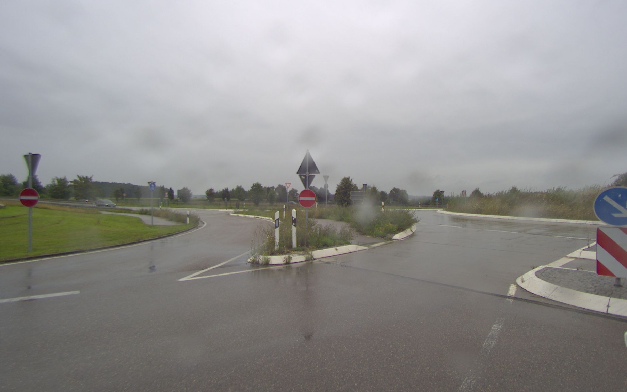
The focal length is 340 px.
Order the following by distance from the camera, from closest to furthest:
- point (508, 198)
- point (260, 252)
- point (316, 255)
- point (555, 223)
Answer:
1. point (555, 223)
2. point (260, 252)
3. point (316, 255)
4. point (508, 198)

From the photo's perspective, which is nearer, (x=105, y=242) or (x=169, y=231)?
(x=105, y=242)

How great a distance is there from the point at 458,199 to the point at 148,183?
92.5 ft

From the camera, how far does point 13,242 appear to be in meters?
11.8

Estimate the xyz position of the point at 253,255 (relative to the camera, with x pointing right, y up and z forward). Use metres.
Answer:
(-1.54, -1.46, 8.60)

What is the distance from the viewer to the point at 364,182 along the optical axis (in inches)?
1679

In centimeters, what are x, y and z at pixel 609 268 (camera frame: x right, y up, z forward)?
(468, -110, 525)

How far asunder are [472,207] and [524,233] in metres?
24.4

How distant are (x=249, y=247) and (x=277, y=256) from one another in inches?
29.3

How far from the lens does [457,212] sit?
27.8m

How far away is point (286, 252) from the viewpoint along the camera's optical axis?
8688 mm

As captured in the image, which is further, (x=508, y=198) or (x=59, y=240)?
(x=508, y=198)

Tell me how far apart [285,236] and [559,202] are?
7258mm

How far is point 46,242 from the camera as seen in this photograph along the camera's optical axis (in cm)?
1239

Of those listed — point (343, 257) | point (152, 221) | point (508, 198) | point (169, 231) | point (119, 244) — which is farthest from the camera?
point (508, 198)

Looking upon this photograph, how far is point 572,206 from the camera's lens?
18.1 ft

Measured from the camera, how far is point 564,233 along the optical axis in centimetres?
559

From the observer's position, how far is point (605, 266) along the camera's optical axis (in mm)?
5279

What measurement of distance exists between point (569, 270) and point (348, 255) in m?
5.82

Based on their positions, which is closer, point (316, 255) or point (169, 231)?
point (316, 255)

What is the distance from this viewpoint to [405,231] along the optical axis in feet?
47.1

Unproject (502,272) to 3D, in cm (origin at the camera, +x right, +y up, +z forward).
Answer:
(368, -142, 646)

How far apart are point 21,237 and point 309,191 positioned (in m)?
11.7
